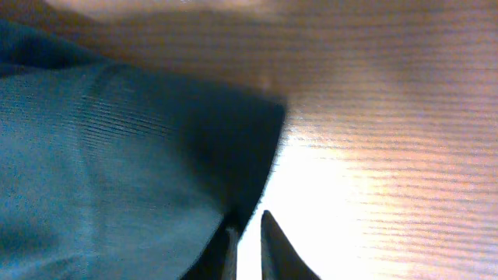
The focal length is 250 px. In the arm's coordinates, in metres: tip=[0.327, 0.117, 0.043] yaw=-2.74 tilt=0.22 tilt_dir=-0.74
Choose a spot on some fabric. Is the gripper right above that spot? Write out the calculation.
Fabric: pixel (137, 151)
Going straight down, the gripper lands at: (255, 177)
Offset right in the image: about -0.066 m
Offset up in the image: about 0.015 m
Image right, in the arm's axes = (cos(yaw), sin(yaw)) = (cos(-2.74), sin(-2.74)) = (-0.920, -0.391)
Image up, in the arm's axes = (-sin(yaw), cos(yaw)) = (0.391, -0.920)
Move = offset right * image right + offset up * image up = -0.066 * (-0.920, -0.391) + 0.015 * (0.391, -0.920) = (0.067, 0.012) m
New position = tip + move = (0.327, 0.117) + (0.067, 0.012) = (0.394, 0.129) m
Distance to move = sqrt(0.067^2 + 0.012^2) = 0.068 m
Lined up (within 0.02 m)? 0.068 >= 0.02, so no
